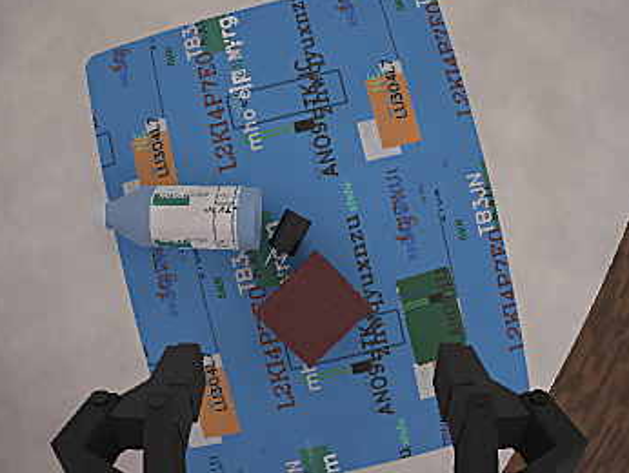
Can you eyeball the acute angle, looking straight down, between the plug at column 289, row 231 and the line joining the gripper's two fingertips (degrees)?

62

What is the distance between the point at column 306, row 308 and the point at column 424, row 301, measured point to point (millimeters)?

125

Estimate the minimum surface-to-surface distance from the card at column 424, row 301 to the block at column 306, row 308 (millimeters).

30

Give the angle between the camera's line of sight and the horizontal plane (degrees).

89

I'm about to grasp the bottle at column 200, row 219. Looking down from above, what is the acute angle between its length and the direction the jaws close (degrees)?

2

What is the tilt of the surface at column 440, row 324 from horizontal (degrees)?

0

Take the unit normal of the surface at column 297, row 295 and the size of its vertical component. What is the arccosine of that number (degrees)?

0

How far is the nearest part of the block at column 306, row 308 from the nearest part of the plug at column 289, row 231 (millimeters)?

10

